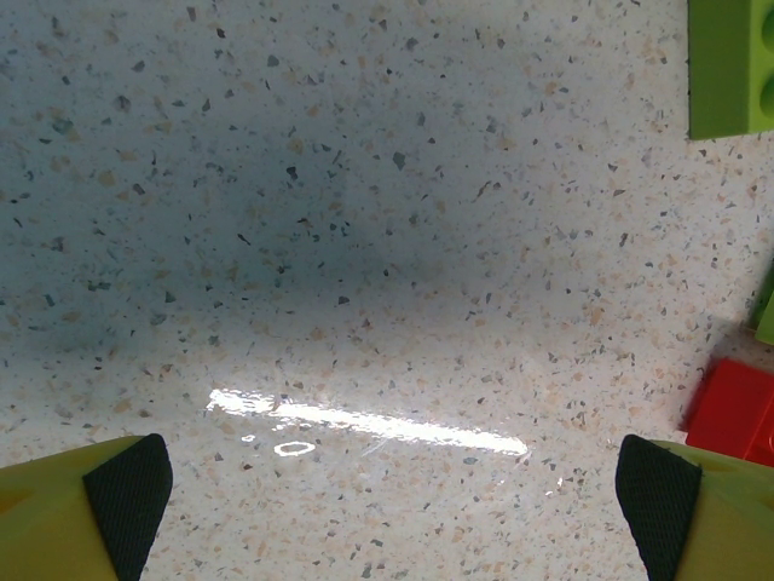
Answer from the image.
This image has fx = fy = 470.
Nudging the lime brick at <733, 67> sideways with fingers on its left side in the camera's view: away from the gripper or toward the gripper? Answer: Away from the gripper
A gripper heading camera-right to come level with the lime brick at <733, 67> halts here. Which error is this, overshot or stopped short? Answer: Stopped short
